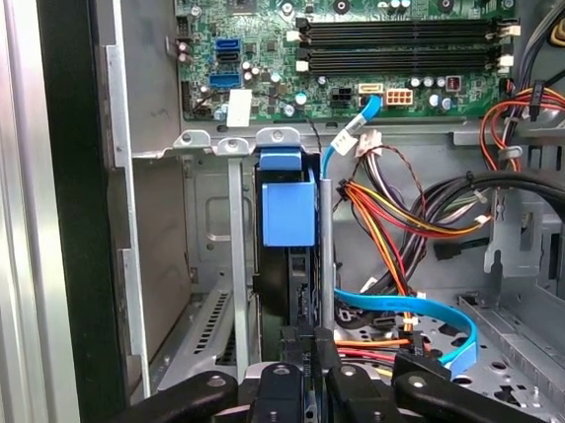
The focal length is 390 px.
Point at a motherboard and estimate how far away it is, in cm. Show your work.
Position in the image: (317, 31)
Edge pixels: (177, 36), (513, 36)
Span in the image = 513 - 177 = 336 px
Actual span ≈ 24.0 cm
Distance = focal length × actual span / span in the image = 390 × 24.0 / 336 = 27.9 cm
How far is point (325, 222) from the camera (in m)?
0.171
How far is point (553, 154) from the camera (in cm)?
28.6
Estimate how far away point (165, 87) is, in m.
0.268
